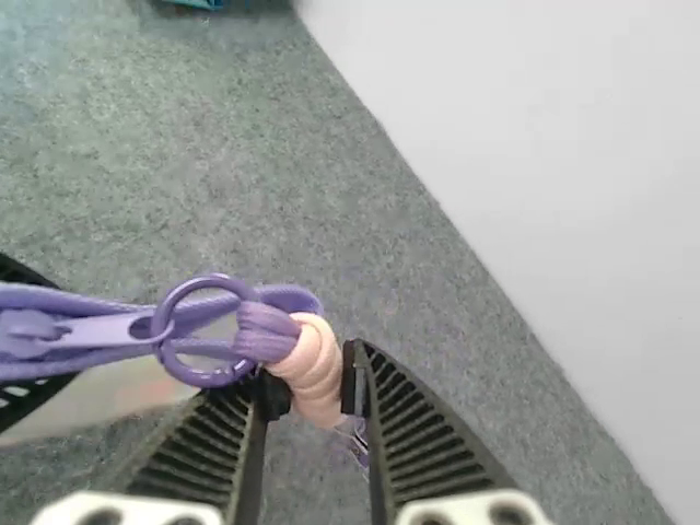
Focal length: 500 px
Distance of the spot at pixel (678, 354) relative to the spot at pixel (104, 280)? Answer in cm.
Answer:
48.1
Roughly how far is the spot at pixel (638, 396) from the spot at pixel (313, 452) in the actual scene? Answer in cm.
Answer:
32.7
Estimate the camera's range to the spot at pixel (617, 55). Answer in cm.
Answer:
37.2
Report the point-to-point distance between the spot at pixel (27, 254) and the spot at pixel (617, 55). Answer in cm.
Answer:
45.9
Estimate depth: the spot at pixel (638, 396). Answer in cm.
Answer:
48.2
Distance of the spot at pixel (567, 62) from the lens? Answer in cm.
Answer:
39.6
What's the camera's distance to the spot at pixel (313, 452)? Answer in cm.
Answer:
37.2
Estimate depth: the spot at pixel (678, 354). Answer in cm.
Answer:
43.5
